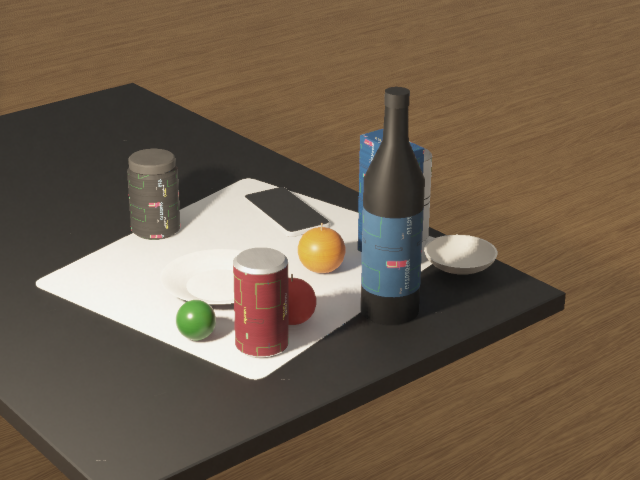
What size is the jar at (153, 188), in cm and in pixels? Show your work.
Real span ≈ 13.0 cm
Edges: (151, 149), (156, 239)
Span in pixels = √((156 - 151)² + (239 - 149)²) = 90 px
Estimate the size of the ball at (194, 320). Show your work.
Real span ≈ 4.9 cm
Edges: (175, 320), (215, 320)
Span in pixels = 215 - 175 = 40 px
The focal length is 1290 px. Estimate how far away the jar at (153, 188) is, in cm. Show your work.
Depth = focal length · real span / span in pixels = 1290 · 13.0 / 90 = 186.3 cm
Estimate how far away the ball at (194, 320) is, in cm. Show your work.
Depth = focal length · real span / span in pixels = 1290 · 4.9 / 40 = 158.0 cm
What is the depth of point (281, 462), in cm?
255.0
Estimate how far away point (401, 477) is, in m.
2.510
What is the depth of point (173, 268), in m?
1.747
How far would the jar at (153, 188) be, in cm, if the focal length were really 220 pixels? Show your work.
Depth = focal length · real span / span in pixels = 220 · 13.0 / 90 = 31.8 cm
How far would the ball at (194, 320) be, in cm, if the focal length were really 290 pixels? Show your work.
Depth = focal length · real span / span in pixels = 290 · 4.9 / 40 = 35.5 cm
